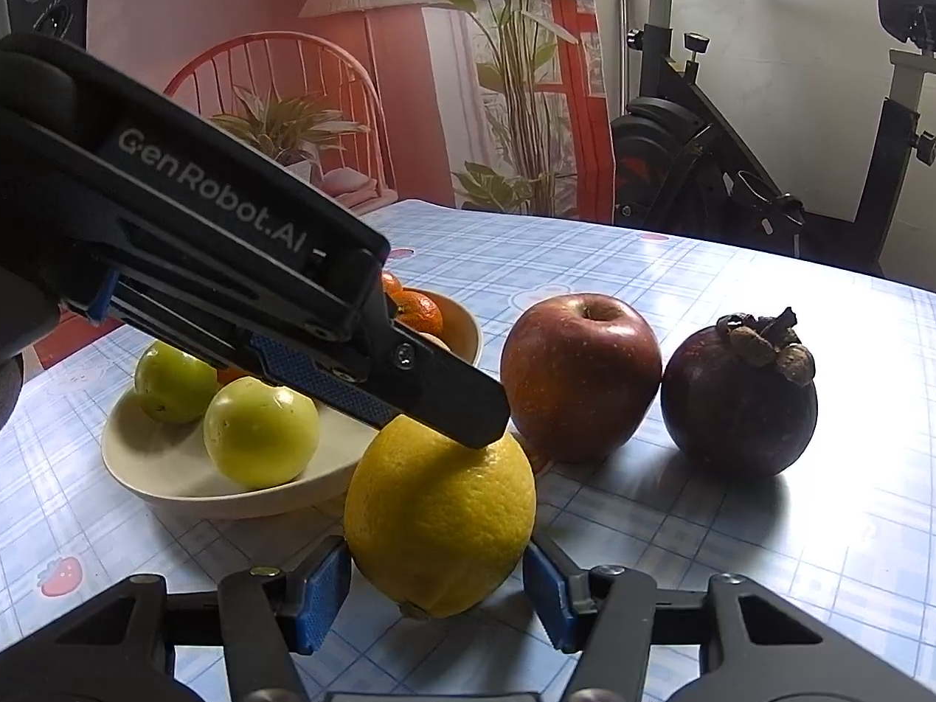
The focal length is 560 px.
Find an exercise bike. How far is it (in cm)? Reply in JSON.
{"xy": [689, 177], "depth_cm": 102.1}
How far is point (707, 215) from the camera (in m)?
1.04
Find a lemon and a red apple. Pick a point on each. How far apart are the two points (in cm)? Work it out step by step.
Lemon: pixel (439, 516), depth ≈ 11.9 cm
Red apple: pixel (583, 363), depth ≈ 18.9 cm
Offset in the image plane ≈ 6.5 cm
Depth offset = 18.9 - 11.9 = 7.0 cm
Total distance = sqrt(offset in the image plane^2 + depth offset^2) = sqrt(6.5^2 + 7.0^2) = 9.6 cm
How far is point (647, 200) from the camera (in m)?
1.15
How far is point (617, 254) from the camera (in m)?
0.42
